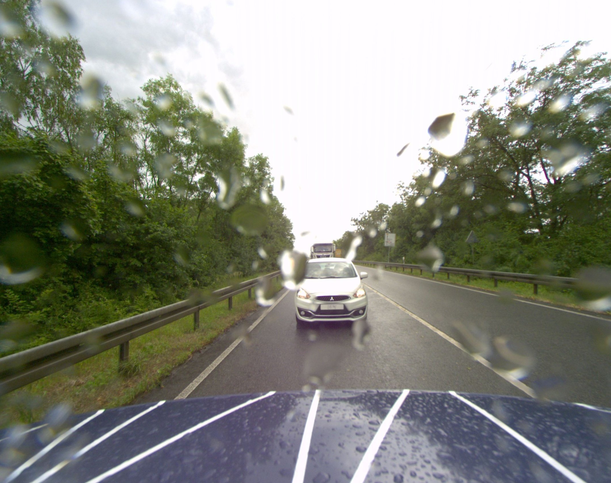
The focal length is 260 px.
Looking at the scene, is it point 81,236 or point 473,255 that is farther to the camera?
point 473,255

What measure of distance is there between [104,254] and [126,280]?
3.29 ft

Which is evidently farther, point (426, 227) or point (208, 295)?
point (426, 227)

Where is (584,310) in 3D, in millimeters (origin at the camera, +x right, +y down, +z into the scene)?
(7314, 1797, 6302)

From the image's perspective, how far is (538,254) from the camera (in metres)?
10.7

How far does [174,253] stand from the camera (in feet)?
36.0

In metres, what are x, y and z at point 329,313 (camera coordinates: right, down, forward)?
(0.52, 1.53, 5.40)

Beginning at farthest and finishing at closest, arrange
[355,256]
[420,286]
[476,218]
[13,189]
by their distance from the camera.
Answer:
[355,256] → [476,218] → [420,286] → [13,189]

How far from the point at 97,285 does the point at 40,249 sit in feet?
7.22

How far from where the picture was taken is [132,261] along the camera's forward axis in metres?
9.35

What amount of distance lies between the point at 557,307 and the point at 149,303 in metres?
11.8

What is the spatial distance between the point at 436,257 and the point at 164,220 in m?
18.8

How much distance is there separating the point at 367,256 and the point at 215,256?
129ft

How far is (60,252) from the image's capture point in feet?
22.0

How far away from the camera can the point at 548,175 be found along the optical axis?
15.6 meters

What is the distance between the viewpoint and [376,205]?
52016mm

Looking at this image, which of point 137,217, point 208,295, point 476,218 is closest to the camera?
point 137,217

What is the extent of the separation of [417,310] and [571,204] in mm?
13706

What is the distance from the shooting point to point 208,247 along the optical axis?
13.9m

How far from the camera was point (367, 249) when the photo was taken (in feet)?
183

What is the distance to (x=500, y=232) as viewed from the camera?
13260 millimetres

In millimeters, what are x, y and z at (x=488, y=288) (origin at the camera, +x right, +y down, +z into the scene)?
(7940, 2037, 10745)

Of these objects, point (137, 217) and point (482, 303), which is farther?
point (137, 217)
